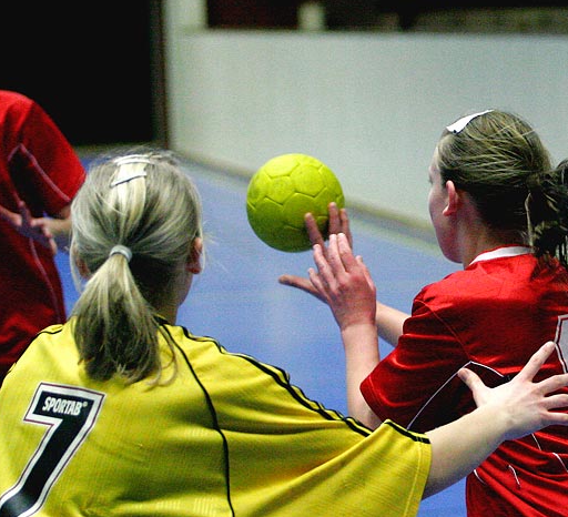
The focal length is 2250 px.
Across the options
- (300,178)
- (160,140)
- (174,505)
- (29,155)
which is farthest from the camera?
(160,140)

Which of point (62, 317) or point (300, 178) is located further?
point (62, 317)

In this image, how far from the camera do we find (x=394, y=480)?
144 inches

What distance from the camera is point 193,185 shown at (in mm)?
3864

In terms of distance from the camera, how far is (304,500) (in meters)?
3.61

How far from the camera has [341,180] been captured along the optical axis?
21.6 metres

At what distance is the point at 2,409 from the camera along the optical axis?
12.0ft

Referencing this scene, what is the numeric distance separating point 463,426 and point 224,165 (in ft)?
77.2

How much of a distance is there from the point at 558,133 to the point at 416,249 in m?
2.15

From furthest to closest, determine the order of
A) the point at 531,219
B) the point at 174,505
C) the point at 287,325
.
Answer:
the point at 287,325, the point at 531,219, the point at 174,505

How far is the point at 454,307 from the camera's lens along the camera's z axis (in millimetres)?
4215

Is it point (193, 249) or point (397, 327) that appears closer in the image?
point (193, 249)

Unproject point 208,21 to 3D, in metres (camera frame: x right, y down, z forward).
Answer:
(-0.99, -3.10, 29.48)

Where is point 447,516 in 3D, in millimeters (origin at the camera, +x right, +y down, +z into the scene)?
(577, 910, 7935)

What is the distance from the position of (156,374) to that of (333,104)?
60.6ft

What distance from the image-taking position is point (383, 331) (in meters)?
5.20

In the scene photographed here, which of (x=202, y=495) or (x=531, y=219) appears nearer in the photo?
(x=202, y=495)

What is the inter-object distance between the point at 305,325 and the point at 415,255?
3854mm

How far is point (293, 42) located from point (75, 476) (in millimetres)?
19997

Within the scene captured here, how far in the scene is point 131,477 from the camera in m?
3.44

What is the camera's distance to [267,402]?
3566 mm

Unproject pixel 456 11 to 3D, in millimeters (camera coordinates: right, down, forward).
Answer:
(1964, -2810, 25638)

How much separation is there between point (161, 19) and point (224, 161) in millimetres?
3568
